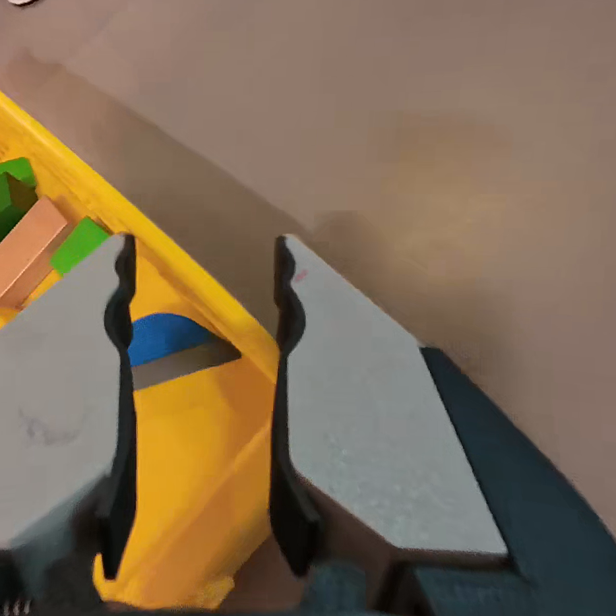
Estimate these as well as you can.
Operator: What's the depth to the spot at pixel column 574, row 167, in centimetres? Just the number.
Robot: 20.7
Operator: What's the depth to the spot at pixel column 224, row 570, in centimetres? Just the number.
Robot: 15.5
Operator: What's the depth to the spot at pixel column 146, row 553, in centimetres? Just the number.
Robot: 19.5
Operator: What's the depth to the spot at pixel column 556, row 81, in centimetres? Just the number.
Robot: 21.9
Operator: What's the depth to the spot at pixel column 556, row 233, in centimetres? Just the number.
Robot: 20.1
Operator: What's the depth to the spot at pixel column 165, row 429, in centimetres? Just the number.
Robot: 21.0
